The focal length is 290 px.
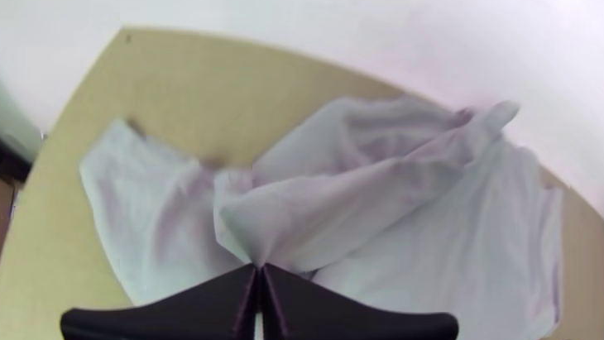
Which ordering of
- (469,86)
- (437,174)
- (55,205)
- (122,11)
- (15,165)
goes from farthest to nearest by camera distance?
(15,165)
(469,86)
(122,11)
(437,174)
(55,205)

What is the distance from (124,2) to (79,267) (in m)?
0.30

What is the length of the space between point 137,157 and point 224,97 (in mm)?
98

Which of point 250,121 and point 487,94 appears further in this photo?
point 487,94

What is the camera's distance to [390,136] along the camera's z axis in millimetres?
259

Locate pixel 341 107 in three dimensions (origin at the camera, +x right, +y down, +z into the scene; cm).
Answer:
(3.6, -5.6, 25.2)

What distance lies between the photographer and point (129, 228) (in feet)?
0.59

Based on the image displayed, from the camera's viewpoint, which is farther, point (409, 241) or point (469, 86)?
point (469, 86)

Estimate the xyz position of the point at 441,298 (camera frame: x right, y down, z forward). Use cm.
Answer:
(12.9, 11.0, 21.6)

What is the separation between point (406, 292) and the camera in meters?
0.21

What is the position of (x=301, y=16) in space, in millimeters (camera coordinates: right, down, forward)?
(5, -170, 284)

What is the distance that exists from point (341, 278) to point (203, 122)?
0.570ft

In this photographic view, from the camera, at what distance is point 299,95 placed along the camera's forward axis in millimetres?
279

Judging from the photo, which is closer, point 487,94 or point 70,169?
point 70,169

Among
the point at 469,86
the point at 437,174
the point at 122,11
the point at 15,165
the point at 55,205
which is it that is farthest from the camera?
the point at 15,165

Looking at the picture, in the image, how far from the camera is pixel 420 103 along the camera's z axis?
0.29 metres

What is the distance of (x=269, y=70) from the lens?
0.935 feet

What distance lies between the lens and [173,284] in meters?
0.16

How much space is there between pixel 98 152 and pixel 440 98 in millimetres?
399

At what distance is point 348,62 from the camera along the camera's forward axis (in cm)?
32.8

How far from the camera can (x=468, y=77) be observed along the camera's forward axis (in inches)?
12.29

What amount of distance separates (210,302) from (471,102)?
16.07 inches

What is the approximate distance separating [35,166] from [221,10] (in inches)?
10.13
